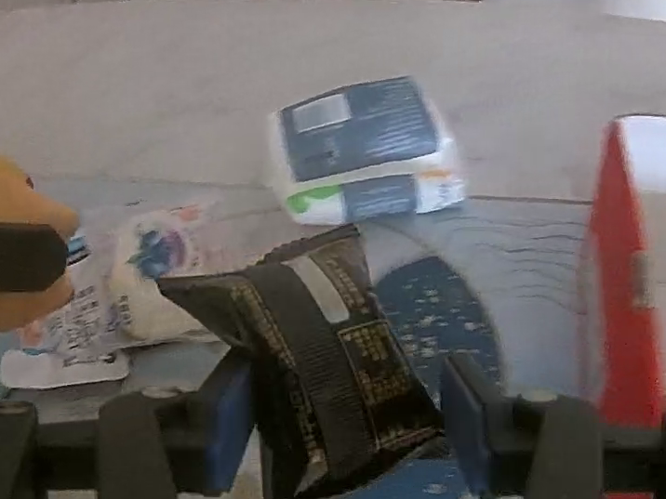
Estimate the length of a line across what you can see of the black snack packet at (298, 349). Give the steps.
Real size ≈ 5.3 cm
Opposite edges: (261, 261), (357, 488)
Size in the image = sqrt((357 - 261)^2 + (488 - 261)^2) = 246 px
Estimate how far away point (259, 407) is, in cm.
13.4
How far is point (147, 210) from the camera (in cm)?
45.7
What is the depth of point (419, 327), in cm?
36.8
